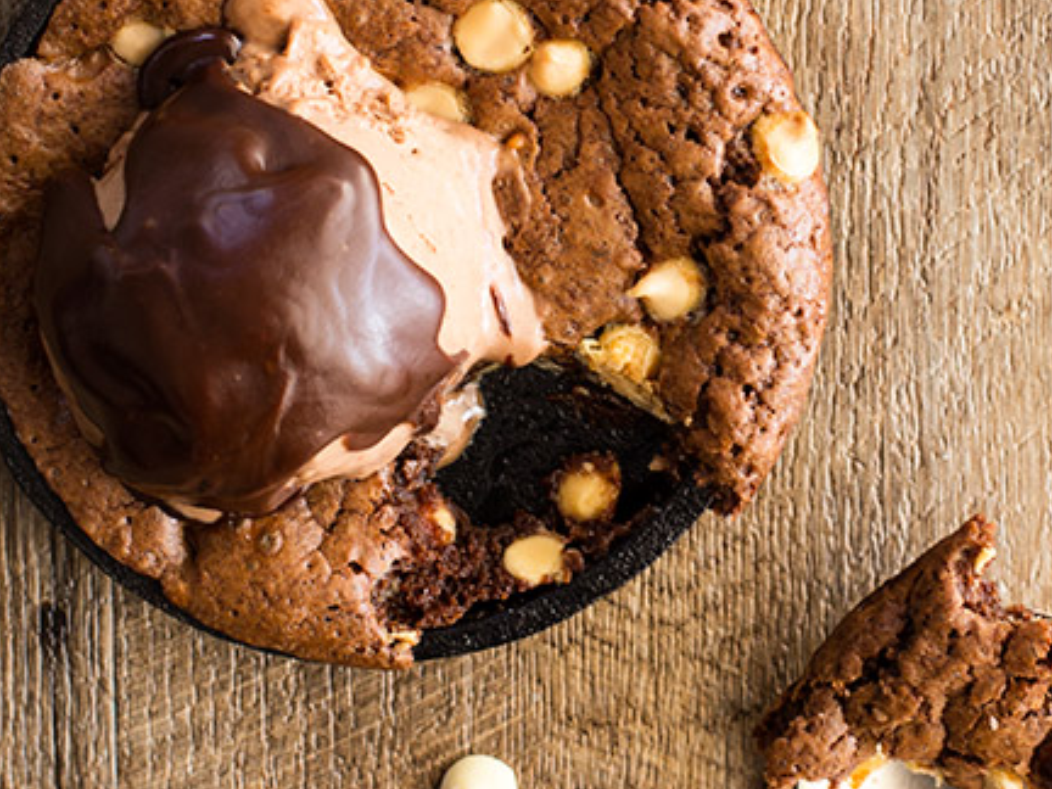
The z-distance from the camera to the ice cream scoop is 41 centimeters.
The physical width of the ice cream scoop comes out to 6 centimeters.
